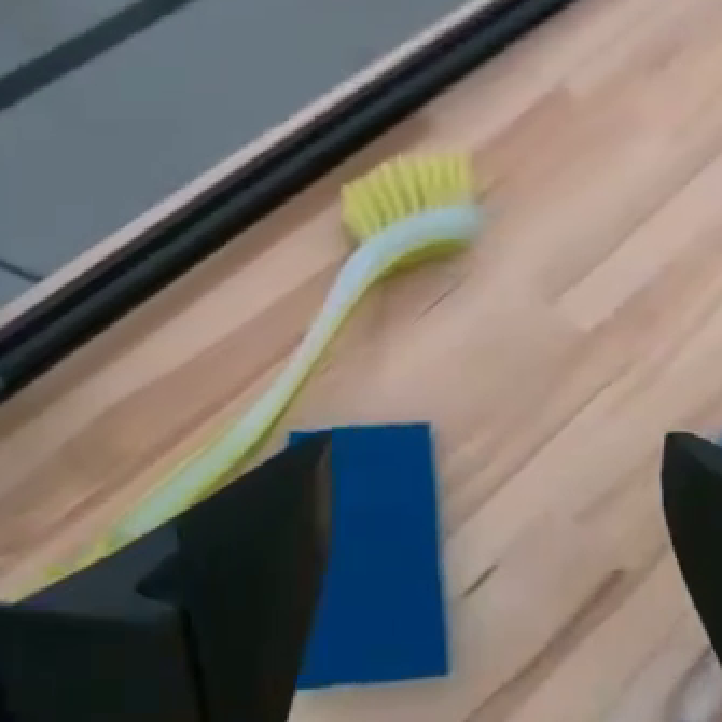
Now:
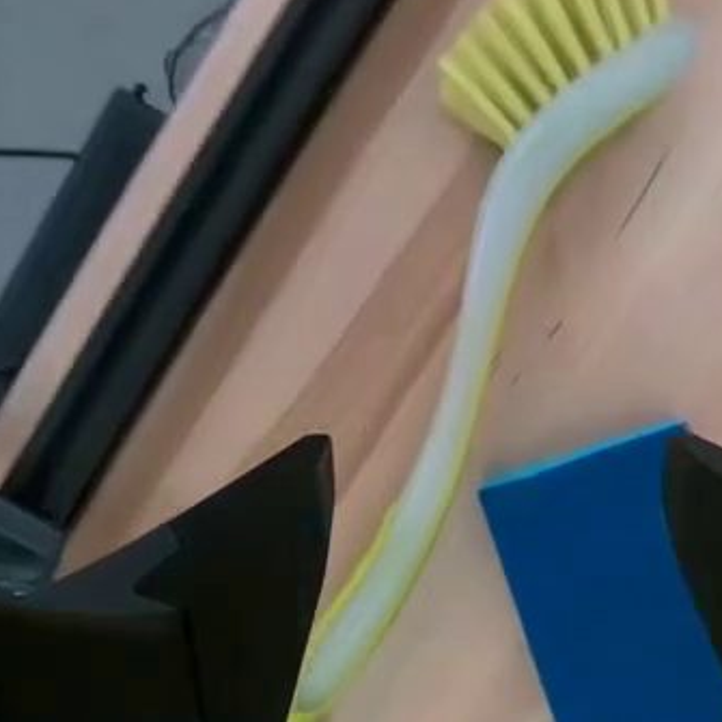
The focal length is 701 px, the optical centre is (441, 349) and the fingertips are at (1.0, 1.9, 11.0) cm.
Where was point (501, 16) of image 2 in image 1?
[380, 176]
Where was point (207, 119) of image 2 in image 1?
[198, 190]
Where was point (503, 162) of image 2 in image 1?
[359, 249]
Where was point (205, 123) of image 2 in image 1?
[196, 192]
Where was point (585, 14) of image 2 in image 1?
[423, 186]
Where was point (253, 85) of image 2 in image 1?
[231, 182]
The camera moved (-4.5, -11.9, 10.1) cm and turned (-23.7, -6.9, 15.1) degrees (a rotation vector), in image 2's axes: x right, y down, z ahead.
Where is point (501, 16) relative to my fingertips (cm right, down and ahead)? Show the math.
Match in image 1: (380, 176)
Lens distortion: small
Corrected for the turn = (380, 176) rotated by (23.7, 6.9, -15.1) degrees = (365, -166)
Parallax in y = -166 - 16 = -182 px
Pixels from centre = -166 - 349 = -515 px
Depth = (focal length * move down - pixels from centre * move ahead) / parallax = (701 * (-11.9) - (-515) * 10.1) / (-182) = (-8341.9 - (-5201.5)) / (-182) = -3140.4 / (-182) = 17.3 cm
Right of the camera = (x - centre x) * depth / focal length = (501 - 441) * 17.3 / 701 = 1.5 cm
Down from the camera = (y - centre y) * depth / focal length = (16 - 349) * 17.3 / 701 = -8.2 cm
Offset = (right, down, depth) - fingertips = (1.5, -8.2, 17.3) - (1.0, 1.9, 11.0) = (0.5, -10.1, 6.3) cm
Would the fingertips close on that exact spot? no
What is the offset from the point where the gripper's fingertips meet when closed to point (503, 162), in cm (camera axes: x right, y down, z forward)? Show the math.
Match in image 1: (359, 249)
Lens distortion: small
Corrected for the turn = (359, 249) rotated by (23.7, 6.9, -15.1) degrees = (369, -61)
Parallax in y = -61 - 162 = -223 px
Pixels from centre = -61 - 349 = -410 px
Depth = (focal length * move down - pixels from centre * move ahead) / parallax = (701 * (-11.9) - (-410) * 10.1) / (-223) = (-8341.9 - (-4141)) / (-223) = -4200.9 / (-223) = 18.8 cm
Right of the camera = (x - centre x) * depth / focal length = (503 - 441) * 18.8 / 701 = 1.7 cm
Down from the camera = (y - centre y) * depth / focal length = (162 - 349) * 18.8 / 701 = -5.0 cm
Offset = (right, down, depth) - fingertips = (1.7, -5.0, 18.8) - (1.0, 1.9, 11.0) = (0.7, -6.9, 7.8) cm
Would the fingertips close on that exact spot? no
